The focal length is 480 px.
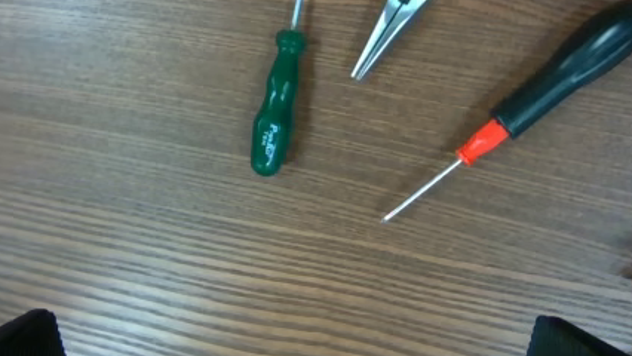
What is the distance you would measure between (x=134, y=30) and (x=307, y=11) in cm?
9.7

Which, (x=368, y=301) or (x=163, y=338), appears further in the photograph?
(x=163, y=338)

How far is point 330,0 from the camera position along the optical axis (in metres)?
0.24

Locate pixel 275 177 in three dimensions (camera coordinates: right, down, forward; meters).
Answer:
(-0.022, -0.001, 0.259)

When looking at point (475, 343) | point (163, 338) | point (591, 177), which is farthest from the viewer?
point (163, 338)

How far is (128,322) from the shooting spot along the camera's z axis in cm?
28.5

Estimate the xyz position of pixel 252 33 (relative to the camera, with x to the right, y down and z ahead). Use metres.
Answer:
(-0.033, -0.076, 0.249)

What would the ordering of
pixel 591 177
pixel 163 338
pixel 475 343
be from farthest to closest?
pixel 163 338, pixel 475 343, pixel 591 177

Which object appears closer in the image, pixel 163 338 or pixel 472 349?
pixel 472 349

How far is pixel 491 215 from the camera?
245 mm

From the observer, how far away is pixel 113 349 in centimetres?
28.9

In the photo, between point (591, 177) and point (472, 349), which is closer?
point (591, 177)

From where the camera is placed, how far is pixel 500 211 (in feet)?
0.80

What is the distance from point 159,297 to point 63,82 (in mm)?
137

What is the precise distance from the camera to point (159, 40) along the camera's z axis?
257mm

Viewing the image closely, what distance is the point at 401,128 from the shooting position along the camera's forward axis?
0.24 m

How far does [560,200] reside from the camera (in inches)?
9.43

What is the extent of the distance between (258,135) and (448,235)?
0.11m

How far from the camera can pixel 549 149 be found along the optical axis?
237 mm

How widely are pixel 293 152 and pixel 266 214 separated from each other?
37 millimetres

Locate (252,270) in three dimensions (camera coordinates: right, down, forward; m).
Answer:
(-0.035, 0.051, 0.269)

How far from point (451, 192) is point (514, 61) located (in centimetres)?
7.0

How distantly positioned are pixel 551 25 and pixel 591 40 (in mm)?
24
